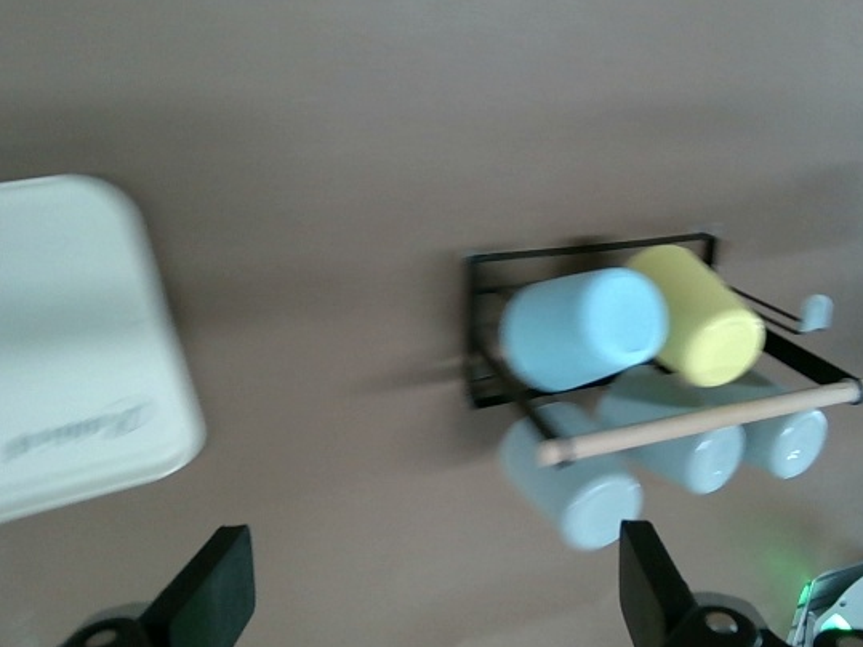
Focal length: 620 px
### Quick check: fingertips to the light blue cup at pixel (578, 329), along the approach axis, how far? No need to be exact.
7 inches

### Figure out the distance from the fingertips to the rack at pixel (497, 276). No need to be exact.
13 inches

### Where's the light blue cup at pixel (578, 329) relative to the claw, left or right?
Right

